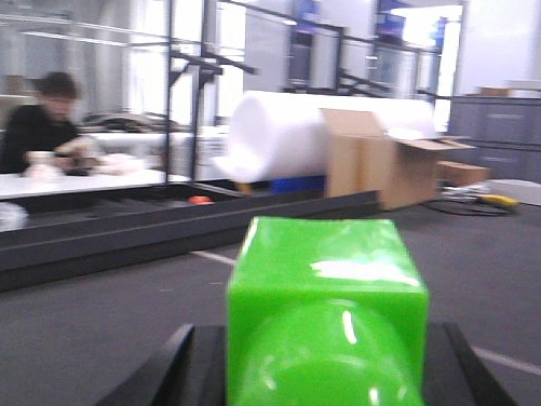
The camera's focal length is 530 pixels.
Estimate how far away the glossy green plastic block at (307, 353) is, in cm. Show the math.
Actual size ≈ 3.6 cm
Edge pixels: (227, 353), (424, 353)
Size in pixels = 424 - 227 = 197 px
Depth = focal length × actual size / size in pixels = 530 × 3.6 / 197 = 9.7 cm
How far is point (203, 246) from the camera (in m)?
1.325
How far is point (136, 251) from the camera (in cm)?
119.0
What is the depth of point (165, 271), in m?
1.131
